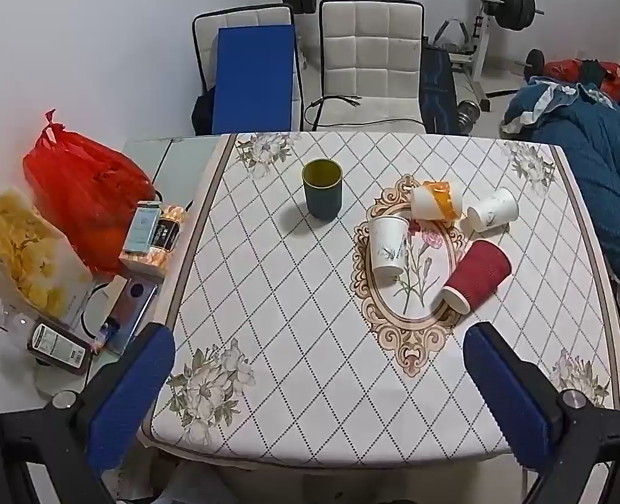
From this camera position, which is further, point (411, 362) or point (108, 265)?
point (108, 265)

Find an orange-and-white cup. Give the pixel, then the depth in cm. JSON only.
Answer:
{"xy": [436, 202], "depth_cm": 58.8}

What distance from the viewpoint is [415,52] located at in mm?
1133

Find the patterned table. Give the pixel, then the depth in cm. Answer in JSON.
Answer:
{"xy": [293, 337], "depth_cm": 55.1}

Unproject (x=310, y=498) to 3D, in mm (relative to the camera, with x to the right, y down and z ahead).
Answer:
(-4, 818, 953)

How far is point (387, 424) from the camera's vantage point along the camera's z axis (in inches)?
18.40

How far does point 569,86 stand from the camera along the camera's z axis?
1.358 m

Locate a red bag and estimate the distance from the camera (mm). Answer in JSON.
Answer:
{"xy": [88, 194], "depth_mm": 554}

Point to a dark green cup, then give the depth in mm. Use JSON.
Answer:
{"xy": [322, 189], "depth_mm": 573}

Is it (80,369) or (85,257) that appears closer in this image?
(80,369)

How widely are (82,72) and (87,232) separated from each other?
1.262ft

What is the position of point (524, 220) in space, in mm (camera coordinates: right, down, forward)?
(438, -56, 621)

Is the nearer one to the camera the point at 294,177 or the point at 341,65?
the point at 294,177

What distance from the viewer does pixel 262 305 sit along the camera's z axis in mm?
584

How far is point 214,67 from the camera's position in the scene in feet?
3.994

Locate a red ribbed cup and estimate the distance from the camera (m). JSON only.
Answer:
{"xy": [477, 275], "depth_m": 0.502}

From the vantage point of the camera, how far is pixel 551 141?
133.1 centimetres

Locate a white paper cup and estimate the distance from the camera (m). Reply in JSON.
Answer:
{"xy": [387, 246], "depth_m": 0.555}

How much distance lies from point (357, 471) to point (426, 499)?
0.737 meters

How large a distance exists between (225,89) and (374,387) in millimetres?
1090

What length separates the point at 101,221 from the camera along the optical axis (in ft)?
1.907

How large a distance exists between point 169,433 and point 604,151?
1887mm

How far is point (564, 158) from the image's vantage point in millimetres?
698
